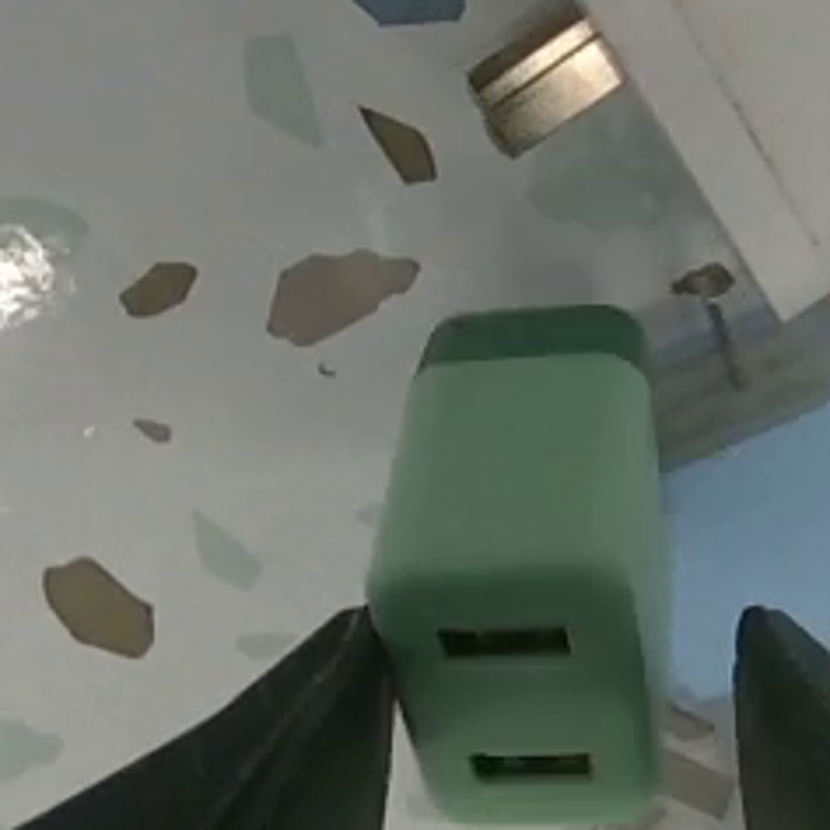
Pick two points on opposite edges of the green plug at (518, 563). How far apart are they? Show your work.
Actual span ~ 5.8 cm
Opposite edges: (518, 313), (518, 821)
Apparent span = 821 - 313 = 508 px
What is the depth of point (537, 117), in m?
0.150
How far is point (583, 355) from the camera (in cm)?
15.5
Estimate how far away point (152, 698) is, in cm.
21.4
